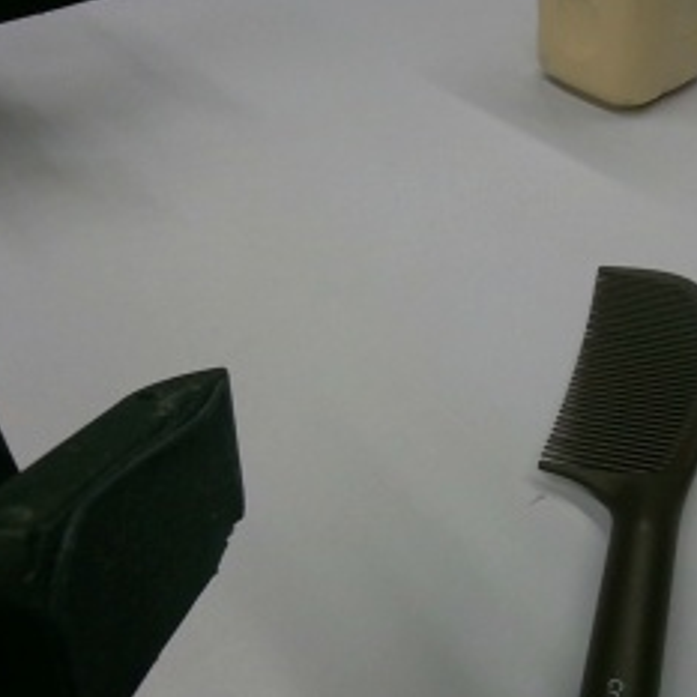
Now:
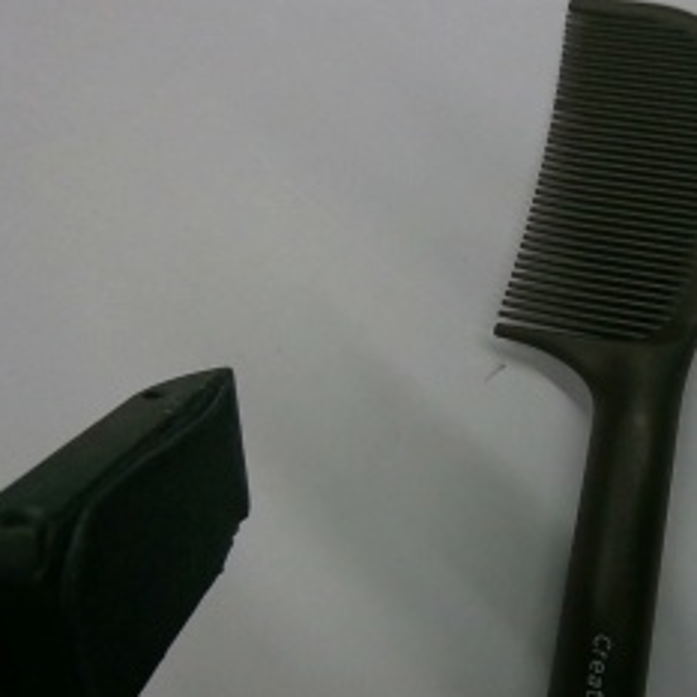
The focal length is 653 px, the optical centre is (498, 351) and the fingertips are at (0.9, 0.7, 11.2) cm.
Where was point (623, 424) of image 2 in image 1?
[633, 529]
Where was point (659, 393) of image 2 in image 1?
[660, 506]
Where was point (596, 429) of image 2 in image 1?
[613, 537]
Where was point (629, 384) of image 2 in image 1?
[637, 500]
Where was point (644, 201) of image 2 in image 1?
[649, 386]
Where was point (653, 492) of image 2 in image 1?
[660, 574]
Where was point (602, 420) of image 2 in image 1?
[617, 527]
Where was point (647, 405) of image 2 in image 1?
[651, 515]
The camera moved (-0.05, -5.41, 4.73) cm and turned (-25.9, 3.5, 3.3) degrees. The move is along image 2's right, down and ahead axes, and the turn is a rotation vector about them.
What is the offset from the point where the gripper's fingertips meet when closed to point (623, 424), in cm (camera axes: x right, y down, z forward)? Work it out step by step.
In image 1: (633, 529)
Lens distortion: small
With the camera's turn undone = (633, 529) rotated by (25.9, -3.5, -3.3) degrees = (591, 221)
Parallax in y = 221 - 424 = -203 px
Pixels from centre = 221 - 351 = -130 px
Depth = (focal length * move down - pixels from centre * move ahead) / parallax = (653 * (-5.41) - (-130) * 4.73) / (-203) = (-3532.73 - (-614.9)) / (-203) = -2917.83 / (-203) = 14.4 cm
Right of the camera = (x - centre x) * depth / focal length = (623 - 498) * 14.4 / 653 = 2.8 cm
Down from the camera = (y - centre y) * depth / focal length = (424 - 351) * 14.4 / 653 = 1.6 cm
From the fingertips = (right, down, depth) - fingertips = (2.8, 1.6, 14.4) - (0.9, 0.7, 11.2) = (1.9, 0.9, 3.2) cm
Is that point where the fingertips would close? no
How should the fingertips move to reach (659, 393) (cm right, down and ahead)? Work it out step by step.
In image 1: (660, 506)
Lens distortion: small
With the camera's turn undone = (660, 506) rotated by (25.9, -3.5, -3.3) degrees = (618, 197)
Parallax in y = 197 - 393 = -196 px
Pixels from centre = 197 - 351 = -154 px
Depth = (focal length * move down - pixels from centre * move ahead) / parallax = (653 * (-5.41) - (-154) * 4.73) / (-196) = (-3532.73 - (-728.42)) / (-196) = -2804.31 / (-196) = 14.3 cm
Right of the camera = (x - centre x) * depth / focal length = (659 - 498) * 14.3 / 653 = 3.5 cm
Down from the camera = (y - centre y) * depth / focal length = (393 - 351) * 14.3 / 653 = 0.9 cm
From the fingertips = (right, down, depth) - fingertips = (3.5, 0.9, 14.3) - (0.9, 0.7, 11.2) = (2.6, 0.2, 3.1) cm
Is that point where the fingertips would close? no
